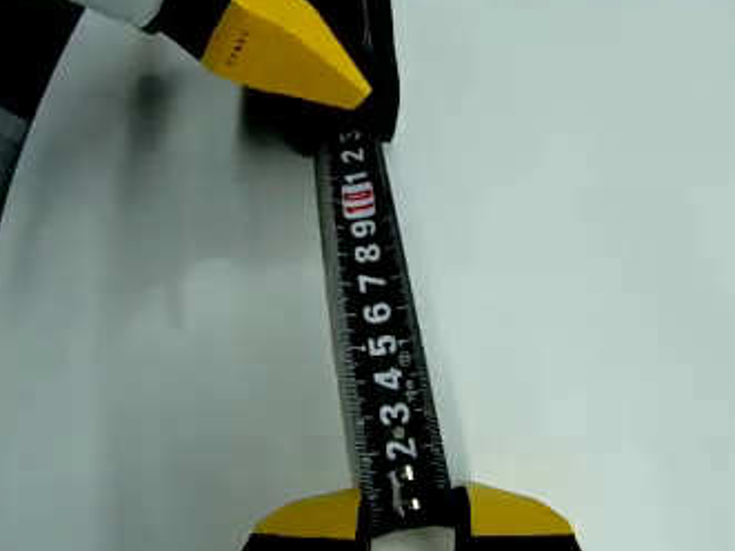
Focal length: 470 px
Hey, how wide's the tape measure at pixel (387, 387)?
Answer:
I'd put it at 2.3 centimeters.
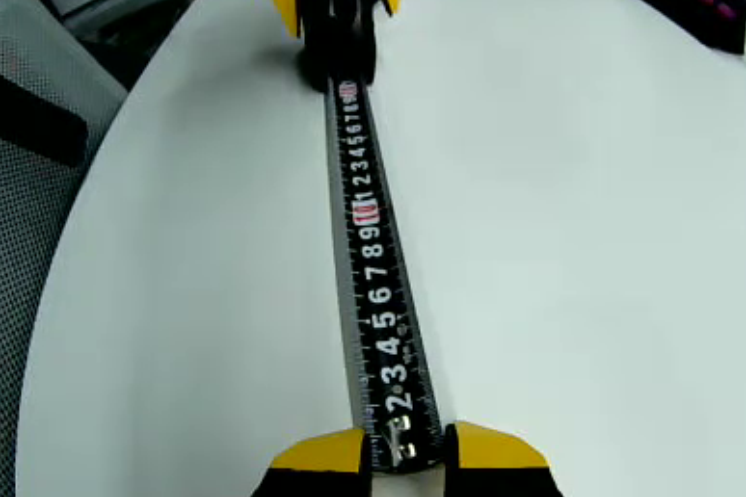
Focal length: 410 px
Hey, how wide's the black tape measure at pixel (390, 372)?
Answer:
I'd put it at 2.5 centimeters.
